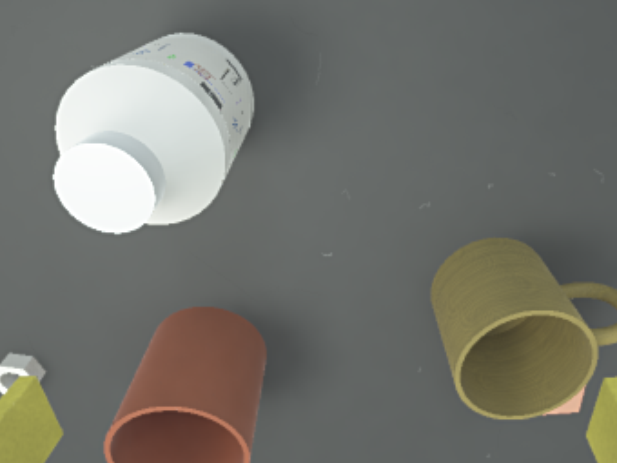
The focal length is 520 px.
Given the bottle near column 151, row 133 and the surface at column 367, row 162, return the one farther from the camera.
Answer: the surface at column 367, row 162
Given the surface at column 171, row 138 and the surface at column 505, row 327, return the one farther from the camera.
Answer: the surface at column 505, row 327
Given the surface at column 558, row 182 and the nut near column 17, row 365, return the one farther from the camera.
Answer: the nut near column 17, row 365
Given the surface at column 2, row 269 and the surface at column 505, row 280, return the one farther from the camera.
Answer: the surface at column 2, row 269
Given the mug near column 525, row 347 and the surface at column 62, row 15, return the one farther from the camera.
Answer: the mug near column 525, row 347
